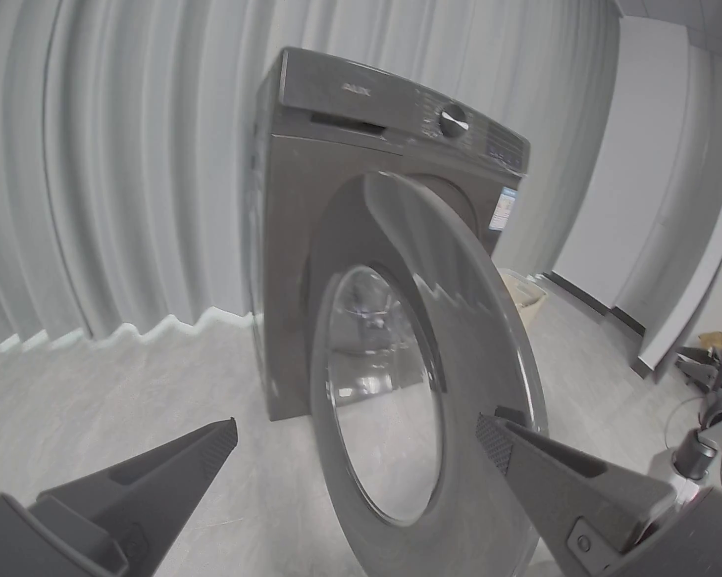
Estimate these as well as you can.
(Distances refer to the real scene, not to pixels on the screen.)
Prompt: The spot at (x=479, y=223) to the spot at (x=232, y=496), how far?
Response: 35.3 in

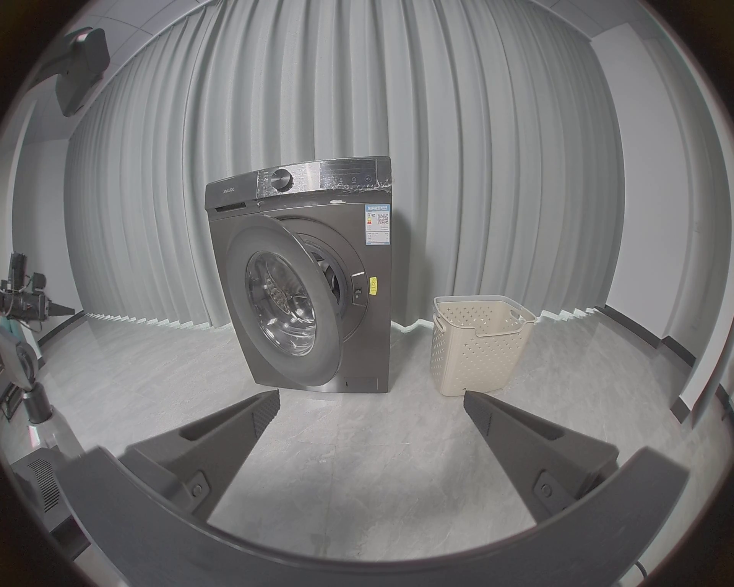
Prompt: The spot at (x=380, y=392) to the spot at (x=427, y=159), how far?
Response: 46.6 in

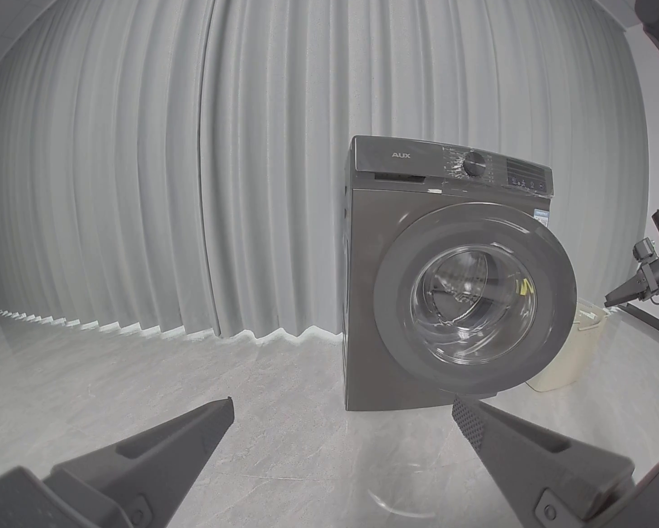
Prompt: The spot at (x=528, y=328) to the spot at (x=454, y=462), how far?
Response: 18.0 in

